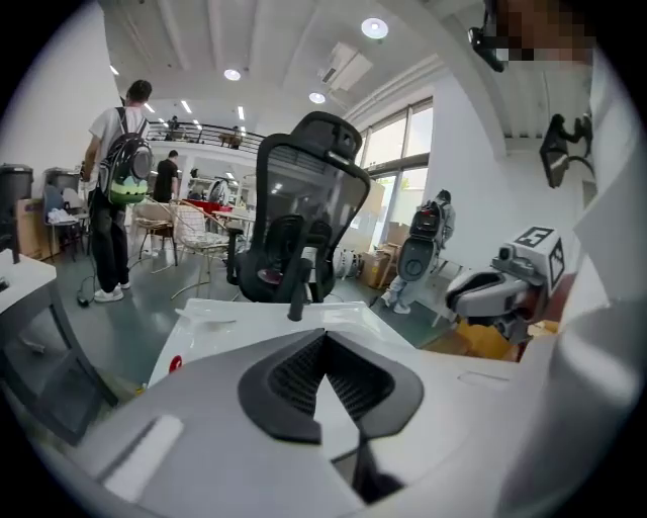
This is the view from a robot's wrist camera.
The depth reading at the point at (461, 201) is 6 ft.
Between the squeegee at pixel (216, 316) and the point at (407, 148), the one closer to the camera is the squeegee at pixel (216, 316).
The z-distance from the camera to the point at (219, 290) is 4 ft.
